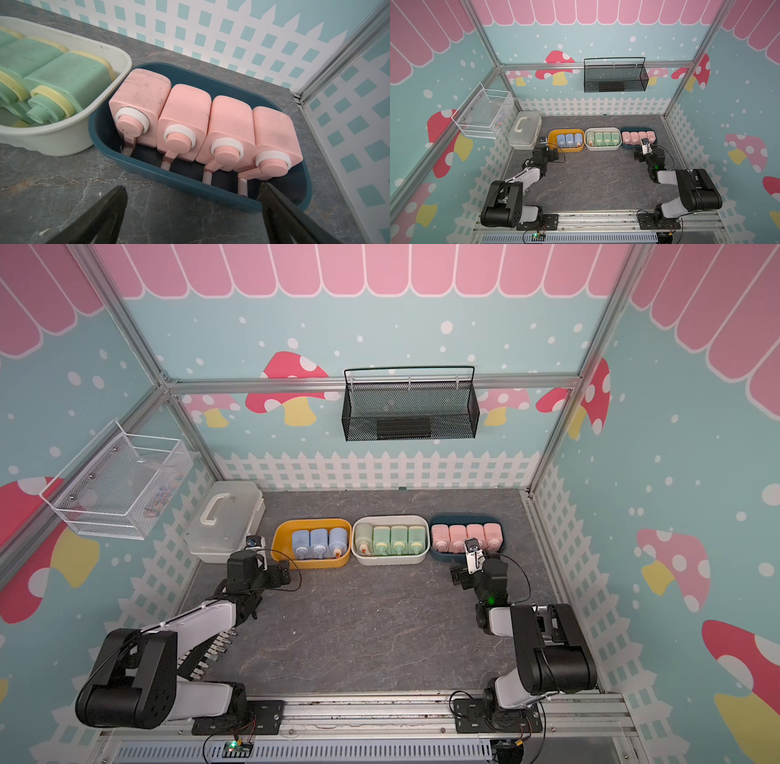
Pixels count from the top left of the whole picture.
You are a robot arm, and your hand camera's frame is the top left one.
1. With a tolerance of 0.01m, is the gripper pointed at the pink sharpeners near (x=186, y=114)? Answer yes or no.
No
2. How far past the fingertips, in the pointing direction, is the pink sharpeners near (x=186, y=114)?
Around 8cm to go.
